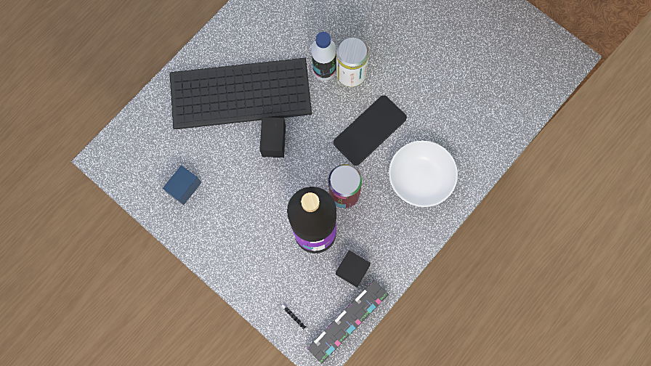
1. what depth is the can located at (345, 185) at
About 141 centimeters
2. Tell which is farther away: the surface at (350, 170) or the surface at (649, 140).
The surface at (649, 140)
3. Can you tell how far the box located at (272, 137) is from the camera?
About 150 centimeters
4. closest to cam between the surface at (515, 362) and the surface at (365, 117)?
The surface at (365, 117)
5. Give me the range from the camera to the bolt located at (292, 315).
About 146 centimeters
